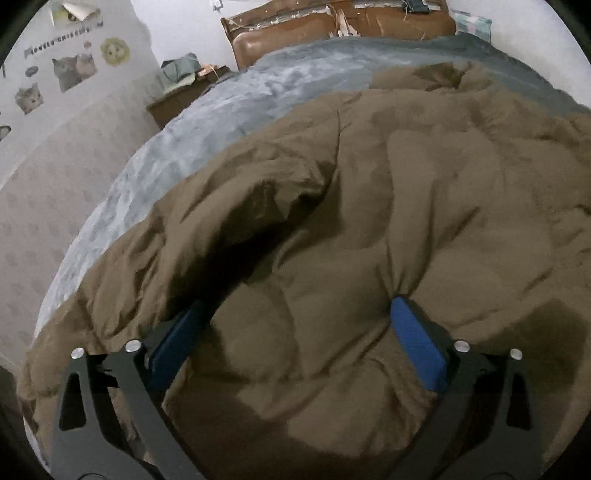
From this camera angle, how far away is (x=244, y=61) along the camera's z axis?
1345 mm

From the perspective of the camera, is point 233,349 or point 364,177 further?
point 364,177

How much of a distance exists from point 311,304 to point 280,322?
0.67 inches

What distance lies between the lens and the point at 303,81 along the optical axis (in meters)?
0.555

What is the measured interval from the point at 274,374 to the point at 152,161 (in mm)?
463

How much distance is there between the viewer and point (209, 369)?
0.092 metres

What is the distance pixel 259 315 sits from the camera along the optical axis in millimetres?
102

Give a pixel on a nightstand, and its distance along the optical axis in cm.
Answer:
(185, 92), 129.3 cm

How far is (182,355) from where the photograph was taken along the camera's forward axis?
80mm

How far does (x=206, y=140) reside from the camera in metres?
0.373

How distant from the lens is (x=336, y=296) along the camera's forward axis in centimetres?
10.0

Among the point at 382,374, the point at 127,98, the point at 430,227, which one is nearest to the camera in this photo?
the point at 382,374

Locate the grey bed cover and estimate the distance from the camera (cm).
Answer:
(207, 122), 45.6 cm

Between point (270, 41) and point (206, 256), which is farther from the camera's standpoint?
point (270, 41)

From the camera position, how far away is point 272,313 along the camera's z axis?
10.2 cm

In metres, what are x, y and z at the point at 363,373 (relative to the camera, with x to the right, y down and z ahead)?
(0.031, 0.061, 0.086)

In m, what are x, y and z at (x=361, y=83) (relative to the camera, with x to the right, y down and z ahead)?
(0.164, -0.373, 0.444)

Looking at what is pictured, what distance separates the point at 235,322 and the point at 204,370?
31 millimetres

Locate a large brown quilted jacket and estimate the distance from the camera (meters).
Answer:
(405, 191), 0.115 meters

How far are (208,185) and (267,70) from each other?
1.136 metres
